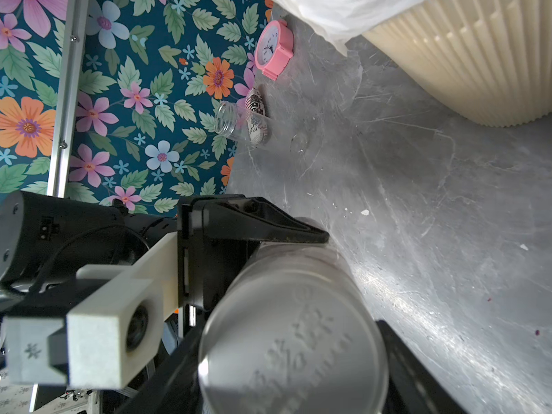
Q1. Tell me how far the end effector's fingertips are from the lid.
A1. About 0.9 in from the lid.

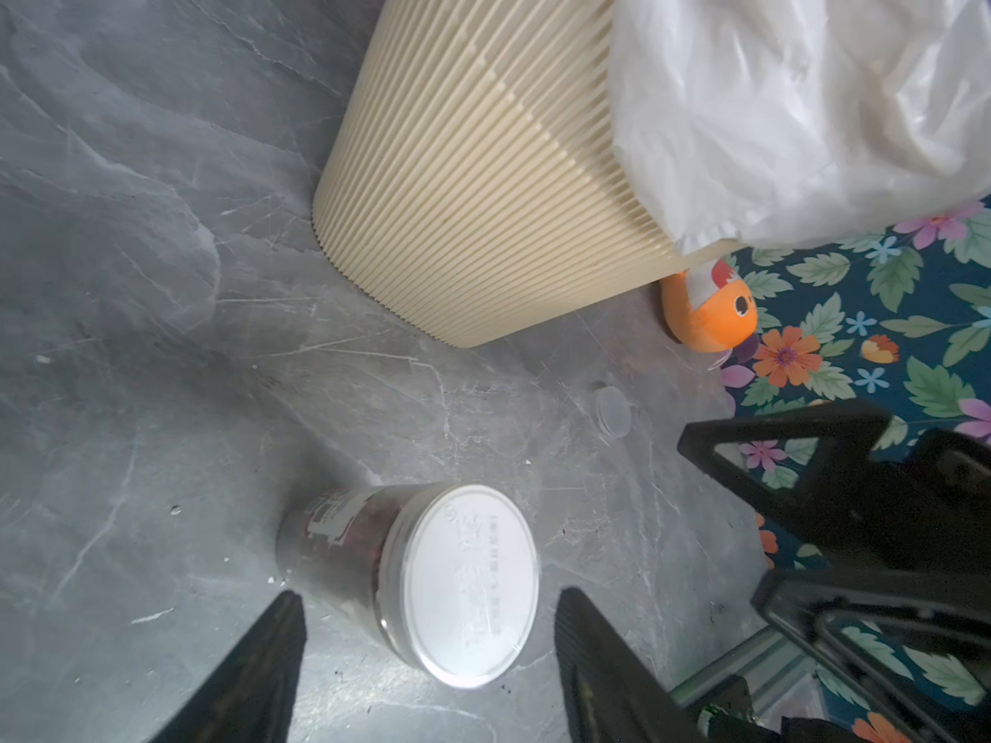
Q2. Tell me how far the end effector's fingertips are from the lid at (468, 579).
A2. About 2.1 in from the lid at (468, 579).

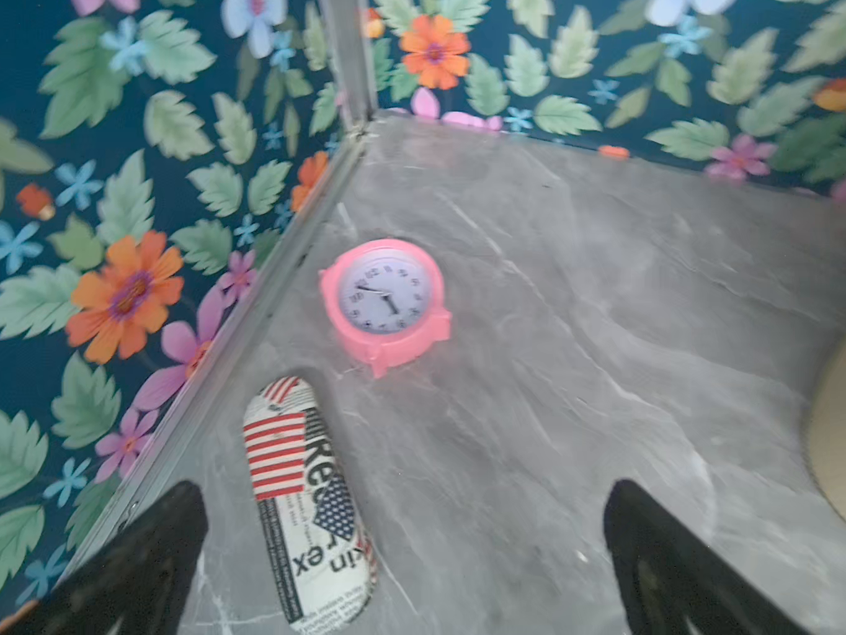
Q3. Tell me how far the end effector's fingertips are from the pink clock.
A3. About 11.4 in from the pink clock.

